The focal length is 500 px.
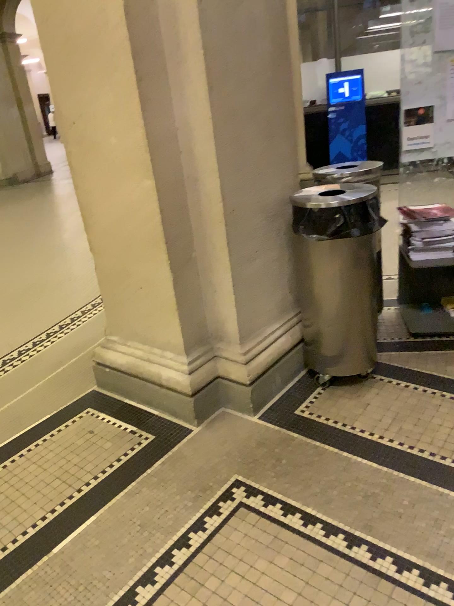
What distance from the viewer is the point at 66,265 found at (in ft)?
16.4

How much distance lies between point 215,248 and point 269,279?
385 mm

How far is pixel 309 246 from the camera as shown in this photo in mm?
2242

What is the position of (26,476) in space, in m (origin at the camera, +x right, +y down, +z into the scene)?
(-0.83, 0.75, 2.09)

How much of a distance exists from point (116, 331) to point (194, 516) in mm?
1060

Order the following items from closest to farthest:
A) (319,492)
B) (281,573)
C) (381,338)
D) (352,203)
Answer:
(281,573), (319,492), (352,203), (381,338)

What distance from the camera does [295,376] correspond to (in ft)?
8.23

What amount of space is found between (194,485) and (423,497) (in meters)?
0.83

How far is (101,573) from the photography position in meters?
1.60

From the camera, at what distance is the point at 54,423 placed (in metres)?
2.44

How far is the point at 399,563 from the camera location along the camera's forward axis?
151 cm

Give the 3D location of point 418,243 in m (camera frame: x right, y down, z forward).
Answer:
(1.00, -0.27, 2.61)

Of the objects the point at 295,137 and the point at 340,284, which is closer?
the point at 340,284

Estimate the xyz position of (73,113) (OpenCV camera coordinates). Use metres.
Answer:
(-0.64, -0.77, 2.12)

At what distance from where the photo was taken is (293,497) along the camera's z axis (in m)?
1.80

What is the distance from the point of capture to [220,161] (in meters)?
2.02

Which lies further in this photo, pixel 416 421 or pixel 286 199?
pixel 286 199

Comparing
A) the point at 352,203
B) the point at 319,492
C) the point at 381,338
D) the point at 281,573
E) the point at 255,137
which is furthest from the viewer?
the point at 381,338

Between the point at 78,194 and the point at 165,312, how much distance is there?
0.69m

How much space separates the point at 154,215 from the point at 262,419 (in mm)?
1021

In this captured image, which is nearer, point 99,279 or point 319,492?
point 319,492

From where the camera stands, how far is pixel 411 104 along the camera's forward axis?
105 inches

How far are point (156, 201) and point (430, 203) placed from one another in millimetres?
1623
